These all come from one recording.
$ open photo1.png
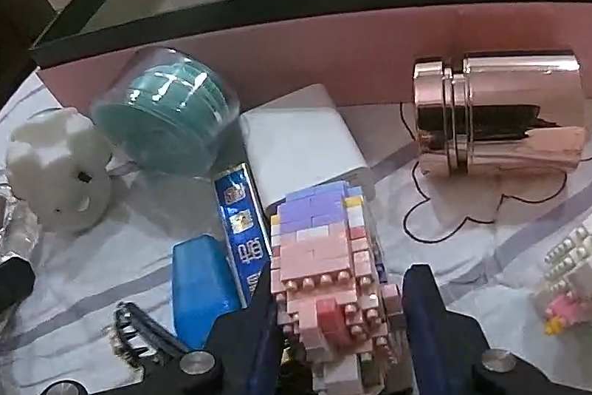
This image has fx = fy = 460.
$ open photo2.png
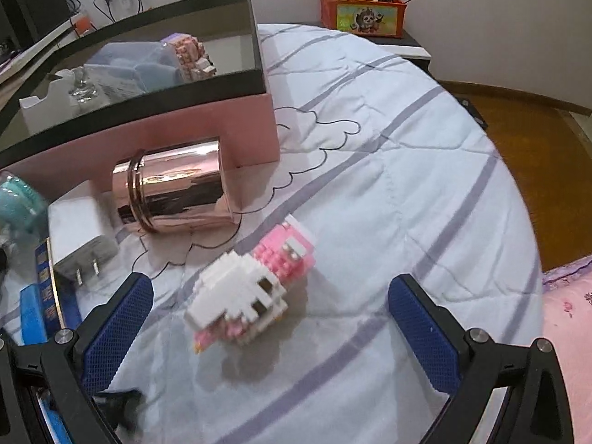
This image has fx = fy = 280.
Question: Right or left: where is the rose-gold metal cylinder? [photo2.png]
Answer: Left.

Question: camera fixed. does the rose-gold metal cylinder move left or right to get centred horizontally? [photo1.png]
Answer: Left.

